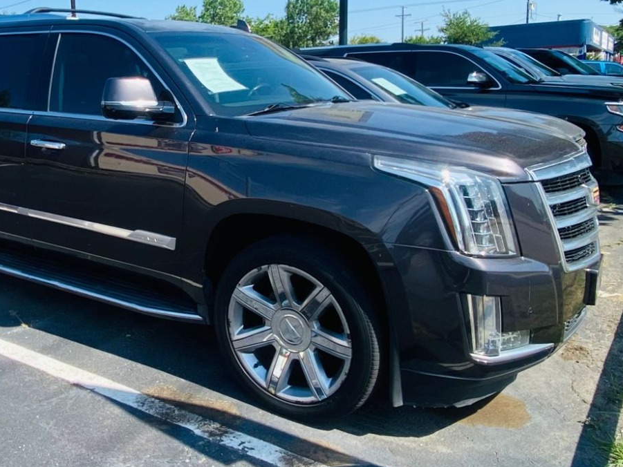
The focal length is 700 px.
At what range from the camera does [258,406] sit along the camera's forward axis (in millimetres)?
3483

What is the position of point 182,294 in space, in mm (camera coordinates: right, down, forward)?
(-696, 326, 3710)

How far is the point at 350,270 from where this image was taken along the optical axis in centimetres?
307

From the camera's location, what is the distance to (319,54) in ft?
32.2

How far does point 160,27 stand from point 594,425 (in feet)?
10.0

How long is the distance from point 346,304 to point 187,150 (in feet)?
3.57

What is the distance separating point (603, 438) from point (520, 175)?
1280mm

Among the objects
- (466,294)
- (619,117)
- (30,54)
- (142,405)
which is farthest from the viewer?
(619,117)

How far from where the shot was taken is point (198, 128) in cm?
340

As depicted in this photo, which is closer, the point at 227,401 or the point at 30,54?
the point at 227,401

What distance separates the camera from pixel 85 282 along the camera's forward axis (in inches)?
155

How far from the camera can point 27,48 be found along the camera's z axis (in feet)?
13.8

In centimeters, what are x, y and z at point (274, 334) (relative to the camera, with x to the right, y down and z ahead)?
(-18, 47, 331)

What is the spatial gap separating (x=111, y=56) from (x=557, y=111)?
620cm

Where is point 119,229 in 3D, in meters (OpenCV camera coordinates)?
(-1.05, -0.02, 3.70)

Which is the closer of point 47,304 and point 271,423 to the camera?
point 271,423

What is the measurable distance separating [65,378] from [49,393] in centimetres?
18

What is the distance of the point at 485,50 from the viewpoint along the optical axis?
10.1 metres

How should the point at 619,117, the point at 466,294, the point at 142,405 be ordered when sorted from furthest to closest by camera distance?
the point at 619,117 → the point at 142,405 → the point at 466,294

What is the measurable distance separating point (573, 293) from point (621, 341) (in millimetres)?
1490

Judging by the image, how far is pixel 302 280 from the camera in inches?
128

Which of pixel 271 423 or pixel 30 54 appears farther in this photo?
pixel 30 54

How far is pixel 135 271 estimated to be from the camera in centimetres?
376
